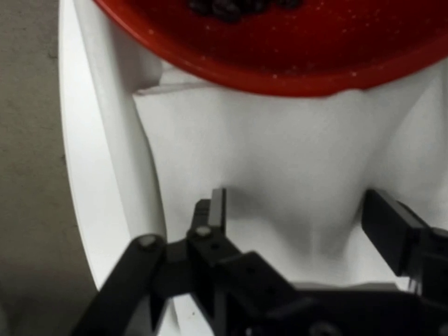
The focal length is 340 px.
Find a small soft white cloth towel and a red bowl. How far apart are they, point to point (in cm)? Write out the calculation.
Small soft white cloth towel: at (296, 152), depth ≈ 14.8 cm
Red bowl: at (318, 49), depth ≈ 12.9 cm
Difference across the image ≈ 3.8 cm
Depth difference = 14.8 - 12.9 = 1.9 cm
Straight-line distance = √(difference across the image² + depth difference²) = √(3.8² + 1.9²) = 4.2 cm
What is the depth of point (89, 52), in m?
0.15
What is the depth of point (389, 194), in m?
0.16
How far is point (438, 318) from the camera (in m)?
0.07
